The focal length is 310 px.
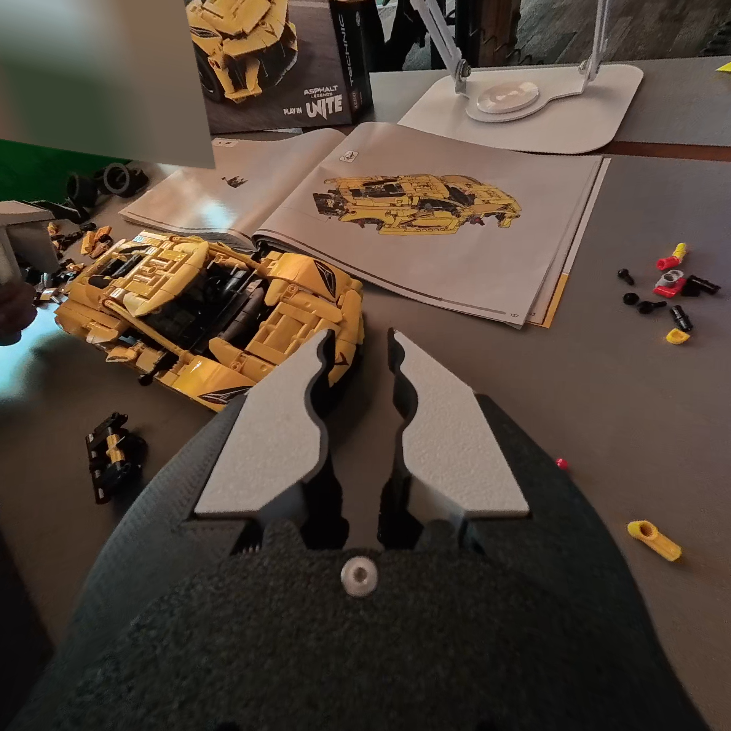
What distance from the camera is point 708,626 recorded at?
118 mm

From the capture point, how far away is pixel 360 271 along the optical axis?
0.819 feet

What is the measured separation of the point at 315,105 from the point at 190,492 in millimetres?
492

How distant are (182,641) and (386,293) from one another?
8.90 inches

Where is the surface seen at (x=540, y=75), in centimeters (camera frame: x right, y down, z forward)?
(19.9, -33.0, 34.9)

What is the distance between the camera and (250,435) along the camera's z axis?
0.265 ft

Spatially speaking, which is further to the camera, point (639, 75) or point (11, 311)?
point (639, 75)

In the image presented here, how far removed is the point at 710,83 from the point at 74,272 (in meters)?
0.686

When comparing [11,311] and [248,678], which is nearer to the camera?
[248,678]

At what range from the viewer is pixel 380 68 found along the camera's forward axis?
5.833 feet

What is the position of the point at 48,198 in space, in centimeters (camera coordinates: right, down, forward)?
(-48.8, -25.7, 47.2)

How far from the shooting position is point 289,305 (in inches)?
7.85

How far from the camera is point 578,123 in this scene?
29.2cm

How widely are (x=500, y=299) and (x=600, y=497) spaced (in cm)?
12.9

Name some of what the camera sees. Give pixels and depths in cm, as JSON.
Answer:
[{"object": "open instruction book", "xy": [435, 237], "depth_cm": 25.9}, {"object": "partly built yellow lego car", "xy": [205, 308], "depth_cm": 22.5}, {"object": "yellow connector", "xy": [655, 540], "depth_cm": 12.9}]

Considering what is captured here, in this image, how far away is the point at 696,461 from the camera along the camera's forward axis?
0.145 metres

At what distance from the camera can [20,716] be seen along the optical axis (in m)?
0.040

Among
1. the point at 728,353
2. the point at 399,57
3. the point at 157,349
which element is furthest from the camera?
the point at 399,57
